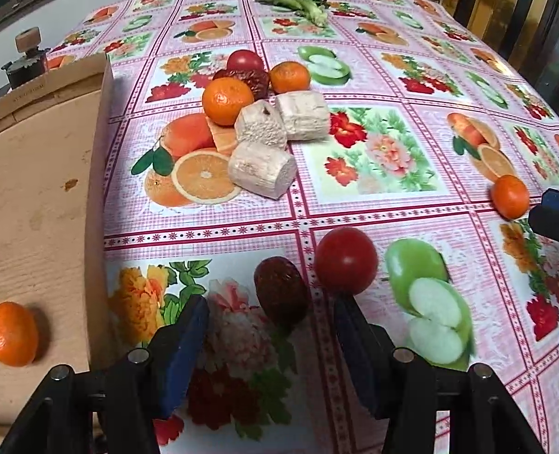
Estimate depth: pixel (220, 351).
Approximately 4.6 inches

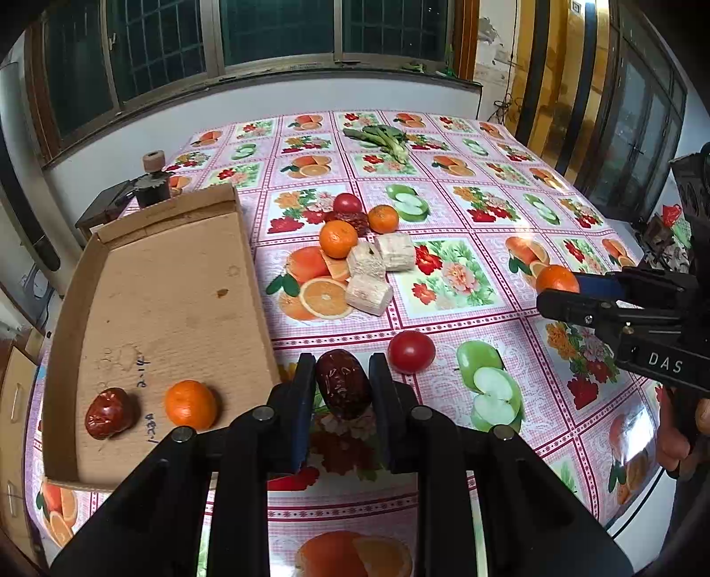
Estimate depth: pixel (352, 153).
Approximately 17.2 inches

